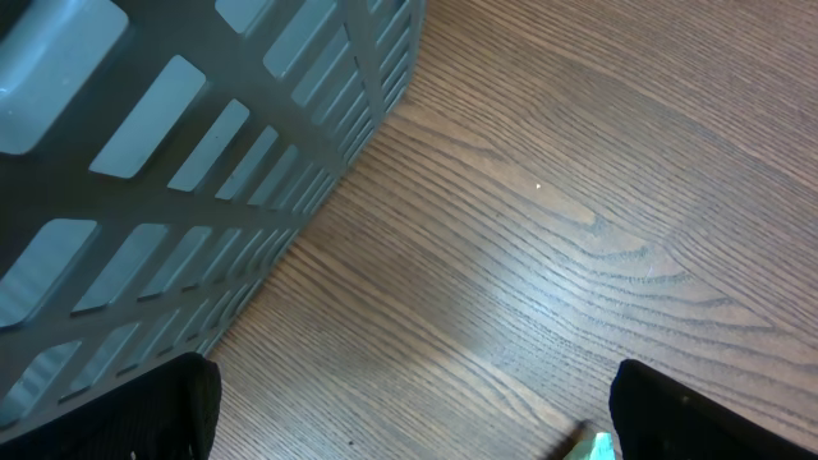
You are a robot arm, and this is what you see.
How far left/right must the TCP travel to sit in line with the grey slatted basket at (118, 251)? 7.9 centimeters to the left.
How far forward is the grey slatted basket at (118, 251), measured from the fingertips along where the gripper points? 2.7 centimeters.
